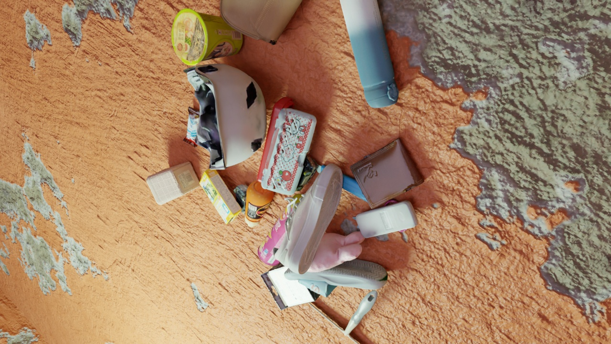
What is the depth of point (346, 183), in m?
0.941
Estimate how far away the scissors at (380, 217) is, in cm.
93.8
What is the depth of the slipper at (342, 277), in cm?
100.9
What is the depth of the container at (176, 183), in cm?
123.4
